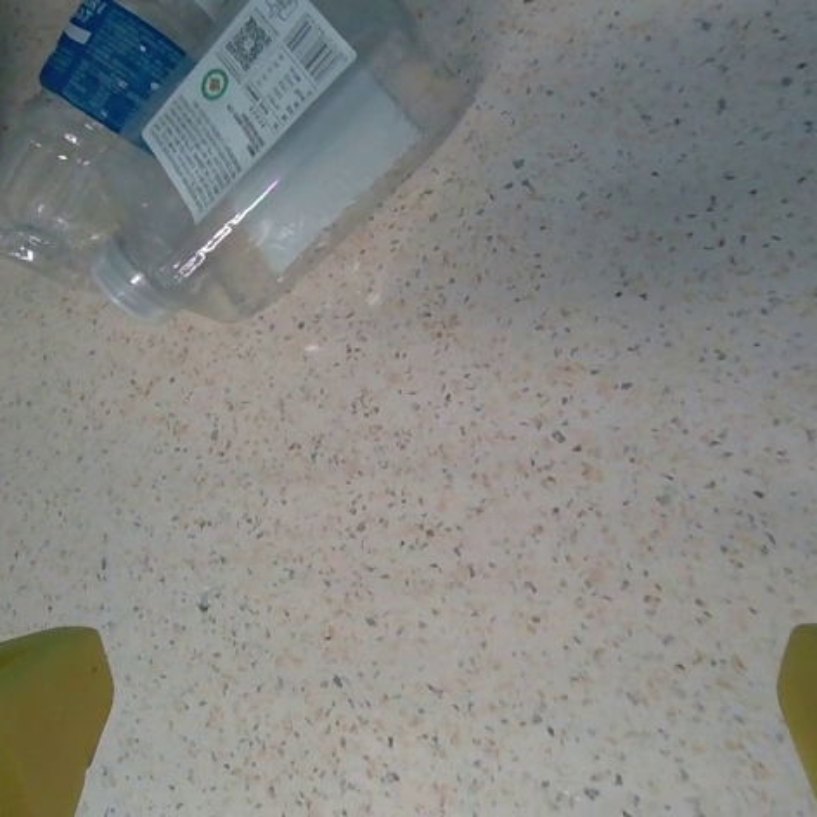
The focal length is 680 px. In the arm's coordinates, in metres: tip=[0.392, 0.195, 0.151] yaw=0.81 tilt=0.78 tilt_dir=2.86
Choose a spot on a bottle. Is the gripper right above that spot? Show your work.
Bottle: at (312, 102)
Where the gripper would land: (621, 601)
Offset right in the picture ≈ -0.084 m
Offset up in the picture ≈ 0.170 m
Picture right, in the arm's axes = (cos(yaw), sin(yaw)) = (cos(0.81), sin(0.81)) = (0.689, 0.724)
Picture up, in the arm's axes = (-sin(yaw), cos(yaw)) = (-0.724, 0.689)
Move = offset right · picture right + offset up · picture up = -0.084 · (0.689, 0.724) + 0.170 · (-0.724, 0.689) = (-0.181, 0.056) m
New position = tip + move = (0.392, 0.195) + (-0.181, 0.056) = (0.211, 0.251) m
Length of the move = √((-0.181)² + 0.056²) = 0.189 m
Lined up (within 0.02 m)? 0.189 ≥ 0.02, so no
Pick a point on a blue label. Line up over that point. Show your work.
Blue label: at (111, 59)
Where the gripper would land: (621, 601)
Offset right in the picture ≈ -0.183 m
Offset up in the picture ≈ 0.218 m
Picture right, in the arm's axes = (cos(yaw), sin(yaw)) = (cos(0.81), sin(0.81)) = (0.689, 0.724)
Picture up, in the arm's axes = (-sin(yaw), cos(yaw)) = (-0.724, 0.689)
Move = offset right · picture right + offset up · picture up = -0.183 · (0.689, 0.724) + 0.218 · (-0.724, 0.689) = (-0.284, 0.018) m
New position = tip + move = (0.392, 0.195) + (-0.284, 0.018) = (0.108, 0.213) m
Length of the move = √((-0.284)² + 0.018²) = 0.285 m
Already lined up (within 0.02 m)? 0.285 ≥ 0.02, so no
